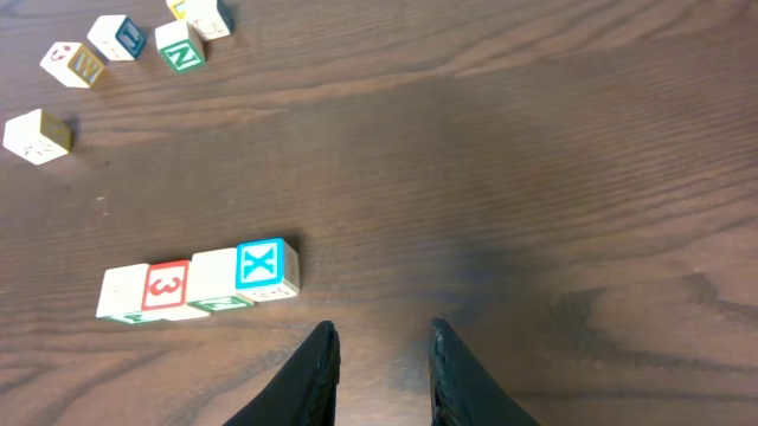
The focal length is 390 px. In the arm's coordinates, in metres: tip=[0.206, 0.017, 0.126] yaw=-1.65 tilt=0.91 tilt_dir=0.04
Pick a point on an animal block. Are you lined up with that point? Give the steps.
Animal block: pixel (38, 136)
Spot straight below the gripper: (415, 384)
Offset right in the picture ≈ -0.300 m
Offset up in the picture ≈ 0.185 m
Picture right, in the arm's axes = (cos(yaw), sin(yaw)) = (cos(-1.65), sin(-1.65)) = (-0.079, -0.997)
Picture up, in the arm's axes = (-sin(yaw), cos(yaw)) = (0.997, -0.079)
Move = offset right · picture right + offset up · picture up = -0.300 · (-0.079, -0.997) + 0.185 · (0.997, -0.079) = (0.208, 0.284) m
Goal = tip + move = (0.206, 0.017) + (0.208, 0.284) = (0.414, 0.301) m
Distance to move = √(0.208² + 0.284²) = 0.352 m
Lined up (within 0.02 m)? 0.352 ≥ 0.02, so no
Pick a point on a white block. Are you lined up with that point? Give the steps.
White block: pixel (211, 23)
Spot straight below the gripper: (415, 384)
Offset right in the picture ≈ -0.176 m
Offset up in the picture ≈ 0.308 m
Picture right, in the arm's axes = (cos(yaw), sin(yaw)) = (cos(-1.65), sin(-1.65)) = (-0.079, -0.997)
Picture up, in the arm's axes = (-sin(yaw), cos(yaw)) = (0.997, -0.079)
Move = offset right · picture right + offset up · picture up = -0.176 · (-0.079, -0.997) + 0.308 · (0.997, -0.079) = (0.321, 0.151) m
Goal = tip + move = (0.206, 0.017) + (0.321, 0.151) = (0.527, 0.168) m
Distance to move = √(0.321² + 0.151²) = 0.355 m
Lined up (within 0.02 m)? 0.355 ≥ 0.02, so no
